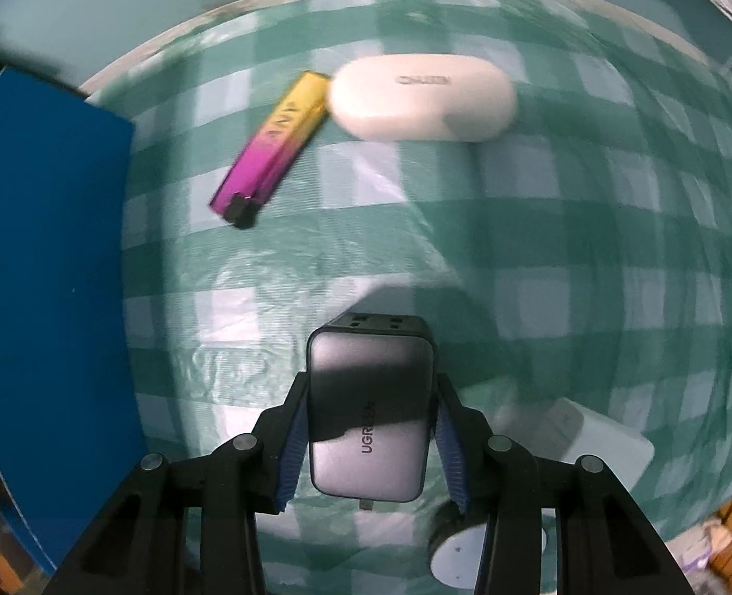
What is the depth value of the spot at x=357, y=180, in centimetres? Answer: Around 13.0 centimetres
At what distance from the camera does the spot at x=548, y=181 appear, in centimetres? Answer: Around 11.9 centimetres
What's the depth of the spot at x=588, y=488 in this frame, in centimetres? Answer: Around 5.2 centimetres
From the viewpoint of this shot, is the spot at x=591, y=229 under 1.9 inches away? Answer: No
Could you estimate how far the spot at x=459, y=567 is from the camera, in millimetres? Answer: Around 107 millimetres
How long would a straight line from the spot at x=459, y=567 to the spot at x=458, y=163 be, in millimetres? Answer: Around 184 millimetres
